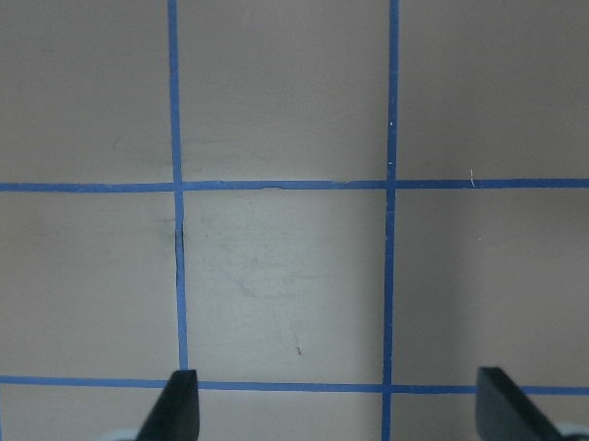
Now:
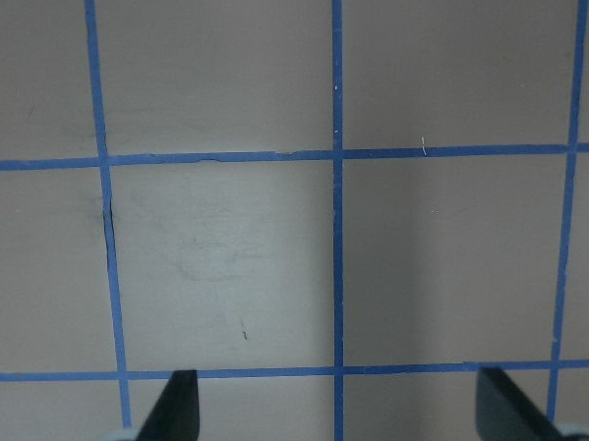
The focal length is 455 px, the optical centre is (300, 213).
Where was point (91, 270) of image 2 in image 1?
[161, 285]
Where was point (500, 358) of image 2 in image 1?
[544, 382]
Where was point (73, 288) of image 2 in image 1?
[144, 301]
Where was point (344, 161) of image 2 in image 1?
[397, 190]
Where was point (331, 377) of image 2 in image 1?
[380, 395]
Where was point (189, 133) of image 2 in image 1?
[255, 162]
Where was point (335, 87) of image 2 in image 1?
[390, 124]
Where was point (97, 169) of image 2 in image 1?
[172, 193]
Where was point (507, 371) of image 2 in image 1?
[551, 396]
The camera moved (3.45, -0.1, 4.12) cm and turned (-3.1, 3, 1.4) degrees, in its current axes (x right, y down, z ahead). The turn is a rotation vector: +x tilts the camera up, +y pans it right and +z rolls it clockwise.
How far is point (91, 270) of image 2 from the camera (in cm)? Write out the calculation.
Same point in image 1: (161, 285)
Lens distortion: small
Corrected for the turn = (161, 285) rotated by (3.1, -3, -1.4) degrees = (137, 265)
Disparity in x = 137 - 91 = 46 px
Pixels from centre = 137 - 300 = -163 px
Depth = (focal length · move right - pixels from centre · move ahead) / disparity = (455 · 3.45 - (-163) · 4.12) / 46 = (1569.75 - (-671.56)) / 46 = 2241.31 / 46 = 48.7 cm
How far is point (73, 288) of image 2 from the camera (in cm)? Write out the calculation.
Same point in image 1: (144, 301)
Lens distortion: small
Corrected for the turn = (144, 301) rotated by (3.1, -3, -1.4) degrees = (120, 281)
Disparity in x = 120 - 73 = 47 px
Pixels from centre = 120 - 300 = -180 px
Depth = (focal length · move right - pixels from centre · move ahead) / disparity = (455 · 3.45 - (-180) · 4.12) / 47 = (1569.75 - (-741.6)) / 47 = 2311.35 / 47 = 49.2 cm
